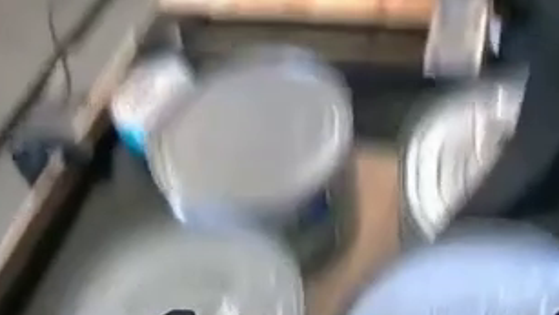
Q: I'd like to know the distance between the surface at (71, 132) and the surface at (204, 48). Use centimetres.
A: 16.4
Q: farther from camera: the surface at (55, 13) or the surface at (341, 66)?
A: surface at (55, 13)
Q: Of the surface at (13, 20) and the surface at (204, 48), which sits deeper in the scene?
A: surface at (13, 20)
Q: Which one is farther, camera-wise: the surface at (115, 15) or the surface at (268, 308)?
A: surface at (115, 15)
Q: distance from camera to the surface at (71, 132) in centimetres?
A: 54.7
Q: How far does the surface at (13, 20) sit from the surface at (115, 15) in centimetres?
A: 41.3
